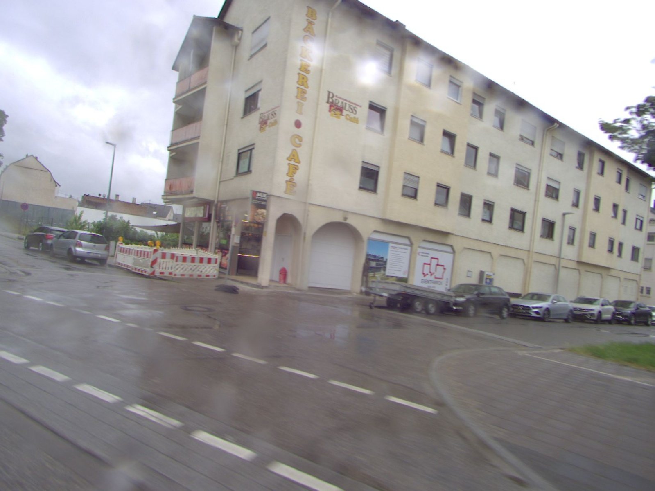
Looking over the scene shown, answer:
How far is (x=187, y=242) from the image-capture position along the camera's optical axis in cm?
2602

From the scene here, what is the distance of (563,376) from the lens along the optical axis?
724 cm

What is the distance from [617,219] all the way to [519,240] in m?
14.3

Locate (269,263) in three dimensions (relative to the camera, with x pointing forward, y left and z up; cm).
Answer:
(1638, 237, -72)

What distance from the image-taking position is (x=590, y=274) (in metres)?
34.2

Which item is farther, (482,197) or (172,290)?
(482,197)

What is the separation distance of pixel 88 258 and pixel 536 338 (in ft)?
59.6

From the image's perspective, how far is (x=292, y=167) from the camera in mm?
16778

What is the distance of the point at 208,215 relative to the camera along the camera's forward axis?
21.9 m

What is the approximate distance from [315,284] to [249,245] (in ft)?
39.3

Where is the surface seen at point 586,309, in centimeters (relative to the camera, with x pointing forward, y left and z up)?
(2440, -1505, -361)

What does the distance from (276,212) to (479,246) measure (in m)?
14.0

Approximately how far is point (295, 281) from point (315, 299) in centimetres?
176

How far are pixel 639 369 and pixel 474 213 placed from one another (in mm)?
15790

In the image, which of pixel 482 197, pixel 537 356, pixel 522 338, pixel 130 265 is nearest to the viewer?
pixel 537 356

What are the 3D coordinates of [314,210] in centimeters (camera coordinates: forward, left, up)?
(1757, 58, 148)

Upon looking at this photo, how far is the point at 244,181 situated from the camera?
18.5 metres

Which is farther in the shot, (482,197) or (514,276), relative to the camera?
(514,276)

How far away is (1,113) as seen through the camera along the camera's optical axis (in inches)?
852

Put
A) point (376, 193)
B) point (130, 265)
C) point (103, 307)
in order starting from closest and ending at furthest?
point (103, 307) → point (130, 265) → point (376, 193)

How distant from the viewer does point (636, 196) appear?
126ft

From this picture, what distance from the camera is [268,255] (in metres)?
16.3

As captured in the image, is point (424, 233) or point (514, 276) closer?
point (424, 233)
